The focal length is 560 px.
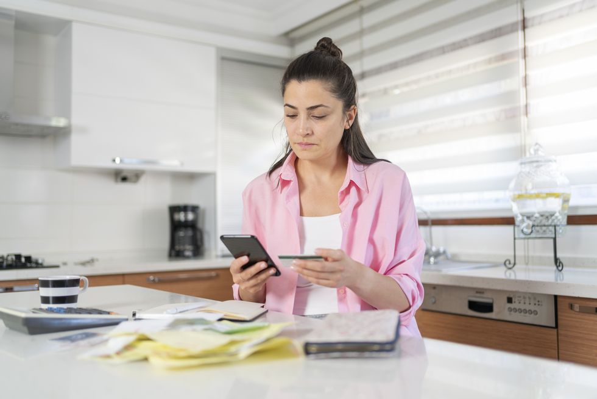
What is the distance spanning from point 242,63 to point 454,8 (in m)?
1.48

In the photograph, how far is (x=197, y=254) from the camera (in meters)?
3.55

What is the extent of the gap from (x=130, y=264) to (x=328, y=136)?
1.69 meters

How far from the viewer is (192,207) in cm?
349

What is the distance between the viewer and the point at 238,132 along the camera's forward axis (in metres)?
3.75

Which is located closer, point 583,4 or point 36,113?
point 583,4

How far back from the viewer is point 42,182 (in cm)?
327

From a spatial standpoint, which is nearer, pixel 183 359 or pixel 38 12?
pixel 183 359

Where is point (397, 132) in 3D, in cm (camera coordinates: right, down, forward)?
(58, -39, 326)

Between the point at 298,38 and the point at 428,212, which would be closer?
the point at 428,212

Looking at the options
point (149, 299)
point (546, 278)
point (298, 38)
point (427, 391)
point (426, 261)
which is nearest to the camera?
point (427, 391)

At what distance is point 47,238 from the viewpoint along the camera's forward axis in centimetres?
328

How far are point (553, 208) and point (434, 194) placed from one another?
0.85 m

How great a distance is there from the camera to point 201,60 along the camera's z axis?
3.51 m

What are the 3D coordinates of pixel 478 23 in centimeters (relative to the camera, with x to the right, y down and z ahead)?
(91, -89, 281)

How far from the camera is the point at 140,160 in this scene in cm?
326

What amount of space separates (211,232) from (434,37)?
5.89ft

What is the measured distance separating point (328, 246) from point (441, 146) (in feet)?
5.16

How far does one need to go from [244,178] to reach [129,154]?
0.81m

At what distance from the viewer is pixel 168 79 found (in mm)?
3389

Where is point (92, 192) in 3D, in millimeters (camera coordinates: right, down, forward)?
(-1268, -43, 3436)

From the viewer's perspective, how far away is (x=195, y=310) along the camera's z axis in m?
1.20

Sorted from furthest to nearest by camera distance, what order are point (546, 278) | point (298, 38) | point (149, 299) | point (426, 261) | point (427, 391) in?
point (298, 38) → point (426, 261) → point (546, 278) → point (149, 299) → point (427, 391)
